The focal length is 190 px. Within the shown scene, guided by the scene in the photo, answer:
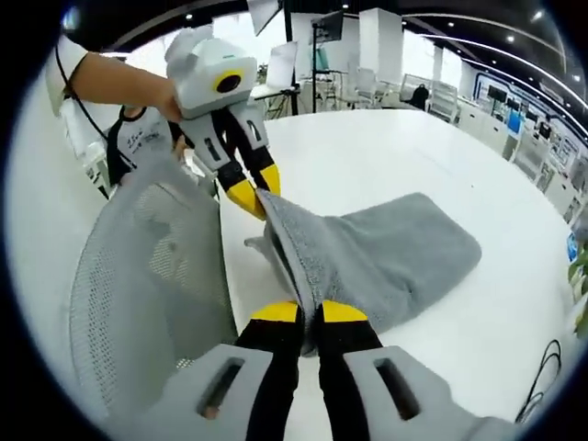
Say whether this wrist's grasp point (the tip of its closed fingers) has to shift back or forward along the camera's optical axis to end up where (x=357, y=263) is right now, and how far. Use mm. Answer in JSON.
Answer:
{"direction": "forward", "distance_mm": 122}

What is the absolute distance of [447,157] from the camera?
1.623 feet

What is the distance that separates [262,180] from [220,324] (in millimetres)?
187

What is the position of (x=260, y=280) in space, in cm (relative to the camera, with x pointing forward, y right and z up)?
(25.4, -5.9, -9.2)

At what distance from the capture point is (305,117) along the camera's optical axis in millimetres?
774

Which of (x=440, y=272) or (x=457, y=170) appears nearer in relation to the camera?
(x=440, y=272)

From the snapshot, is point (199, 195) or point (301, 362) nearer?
point (301, 362)

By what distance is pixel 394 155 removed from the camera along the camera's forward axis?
0.487m

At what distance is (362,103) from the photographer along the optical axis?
8.910ft

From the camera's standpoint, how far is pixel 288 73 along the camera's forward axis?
72.1 centimetres

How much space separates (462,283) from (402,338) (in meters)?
0.138

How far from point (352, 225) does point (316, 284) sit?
19.3cm

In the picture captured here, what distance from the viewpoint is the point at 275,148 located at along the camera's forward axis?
54.4 centimetres

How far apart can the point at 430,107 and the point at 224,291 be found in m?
3.091

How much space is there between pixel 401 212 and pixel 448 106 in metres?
2.840

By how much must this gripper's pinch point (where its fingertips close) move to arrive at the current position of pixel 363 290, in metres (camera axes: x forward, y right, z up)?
(0.088, 0.062, -0.037)

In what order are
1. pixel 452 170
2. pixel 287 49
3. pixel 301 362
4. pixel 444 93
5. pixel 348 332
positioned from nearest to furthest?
1. pixel 348 332
2. pixel 301 362
3. pixel 452 170
4. pixel 287 49
5. pixel 444 93

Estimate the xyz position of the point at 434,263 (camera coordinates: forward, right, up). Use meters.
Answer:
(0.234, 0.193, -0.072)

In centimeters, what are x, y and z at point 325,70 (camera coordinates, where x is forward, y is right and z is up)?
(154.5, 22.3, 144.5)

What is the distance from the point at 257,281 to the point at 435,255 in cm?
26.7

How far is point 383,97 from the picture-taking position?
2.848 m

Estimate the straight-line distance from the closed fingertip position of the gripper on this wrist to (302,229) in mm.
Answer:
53

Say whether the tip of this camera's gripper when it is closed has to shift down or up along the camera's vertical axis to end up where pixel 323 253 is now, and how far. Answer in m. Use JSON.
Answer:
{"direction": "up", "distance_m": 0.026}

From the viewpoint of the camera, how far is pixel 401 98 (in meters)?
2.326

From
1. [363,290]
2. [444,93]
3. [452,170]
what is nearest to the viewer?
[363,290]

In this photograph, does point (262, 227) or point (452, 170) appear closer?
point (262, 227)

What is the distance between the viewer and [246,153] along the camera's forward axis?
0.211 metres
